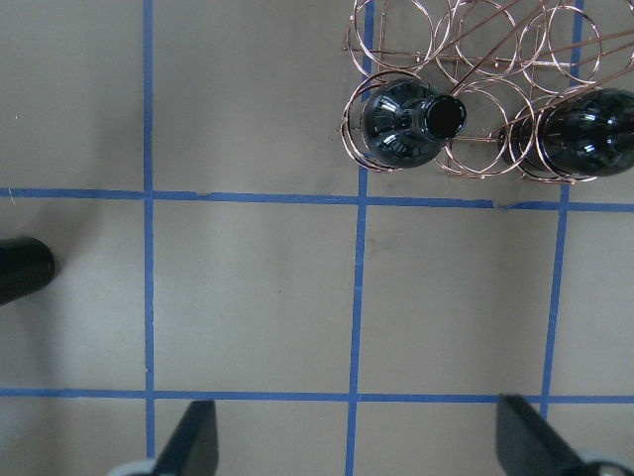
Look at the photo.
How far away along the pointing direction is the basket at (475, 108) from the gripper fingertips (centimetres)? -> 37.2
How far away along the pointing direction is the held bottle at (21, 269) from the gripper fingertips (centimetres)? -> 31.2
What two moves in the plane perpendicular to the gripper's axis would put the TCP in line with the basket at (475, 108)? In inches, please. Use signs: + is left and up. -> [-6.4, 6.7]
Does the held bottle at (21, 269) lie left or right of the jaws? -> left
